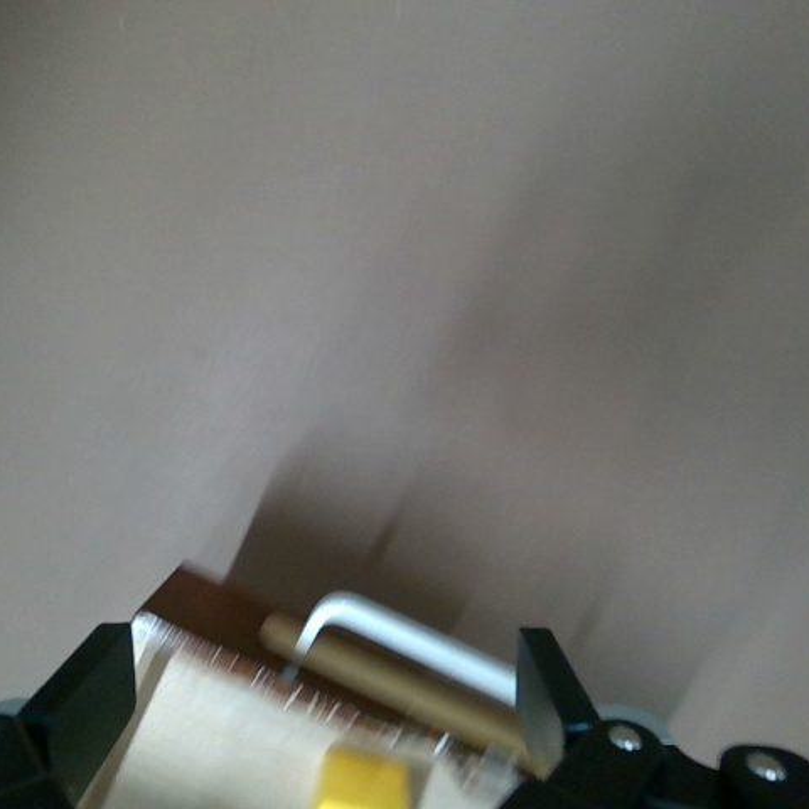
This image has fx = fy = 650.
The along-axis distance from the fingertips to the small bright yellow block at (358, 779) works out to 189 millimetres.
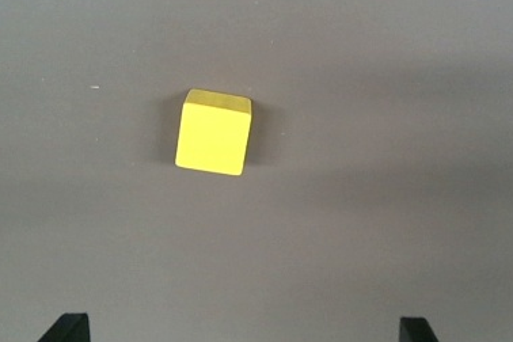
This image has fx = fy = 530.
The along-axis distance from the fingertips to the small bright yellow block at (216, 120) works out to 218 millimetres.
